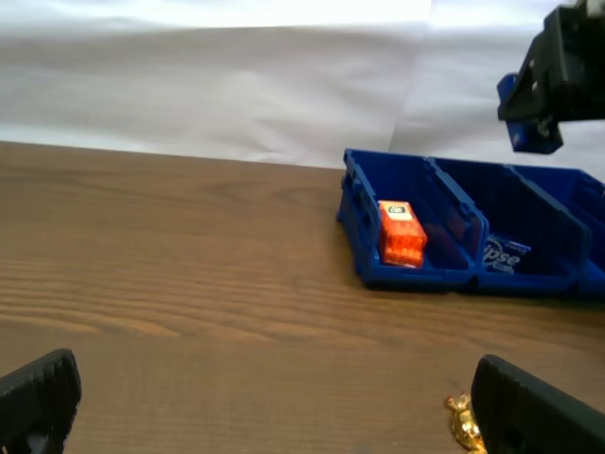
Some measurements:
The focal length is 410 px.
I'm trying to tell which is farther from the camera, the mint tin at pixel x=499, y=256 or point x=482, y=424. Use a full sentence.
Out of the mint tin at pixel x=499, y=256 and point x=482, y=424, the one further from the camera is the mint tin at pixel x=499, y=256.
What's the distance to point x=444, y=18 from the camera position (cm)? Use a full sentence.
The z-distance from the camera to point x=444, y=18 is 53.5cm.
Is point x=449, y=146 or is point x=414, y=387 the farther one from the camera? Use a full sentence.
Between point x=449, y=146 and point x=414, y=387, the more distant from the lens is point x=449, y=146.
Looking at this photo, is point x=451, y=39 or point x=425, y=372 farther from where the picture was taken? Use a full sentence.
Between point x=451, y=39 and point x=425, y=372, the more distant from the lens is point x=451, y=39.
